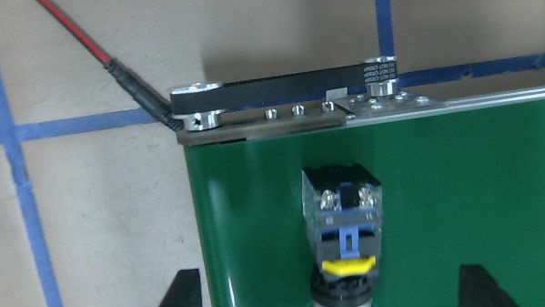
What side-to-side motion aligns the claw with the black connector near (142, 93) (centimetres)? Format: JSON Use signs: + is right.
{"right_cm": -10.4}
How far ahead of the fingertips is the black connector near (142, 93), measured along the gripper's pointing direction (centimetres)? Format: JSON
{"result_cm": 10.1}
